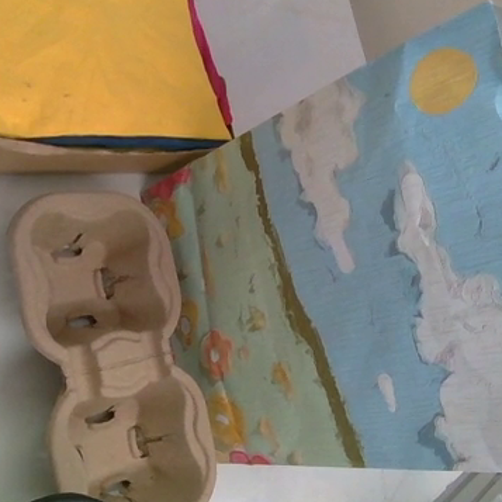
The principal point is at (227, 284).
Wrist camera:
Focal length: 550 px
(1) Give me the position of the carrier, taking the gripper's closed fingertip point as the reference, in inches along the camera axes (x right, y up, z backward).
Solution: [-2.7, -0.3, -9.1]
